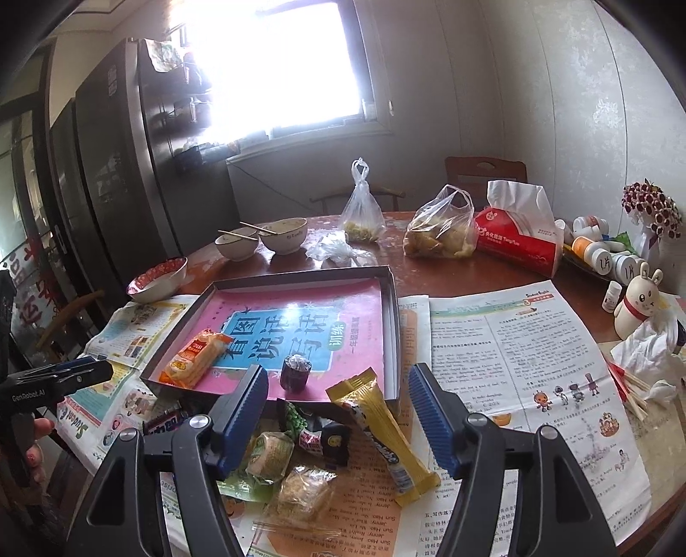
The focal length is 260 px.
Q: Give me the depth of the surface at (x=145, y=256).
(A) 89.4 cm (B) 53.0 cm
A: A
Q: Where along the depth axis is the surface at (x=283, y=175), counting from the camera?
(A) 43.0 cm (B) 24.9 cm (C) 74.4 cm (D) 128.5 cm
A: D
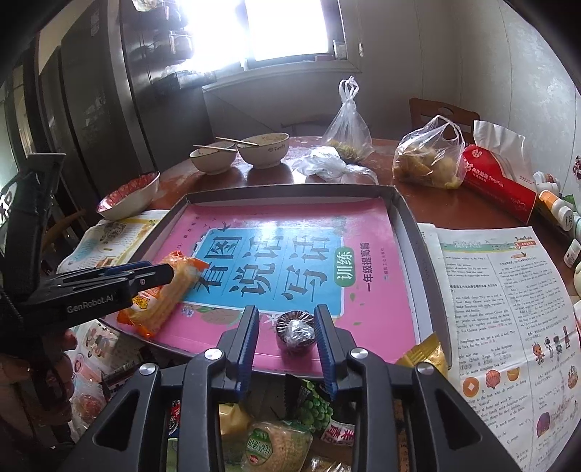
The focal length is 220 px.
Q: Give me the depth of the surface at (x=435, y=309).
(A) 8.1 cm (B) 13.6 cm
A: B
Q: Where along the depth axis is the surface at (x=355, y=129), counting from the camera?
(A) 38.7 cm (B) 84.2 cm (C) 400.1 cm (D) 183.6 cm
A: A
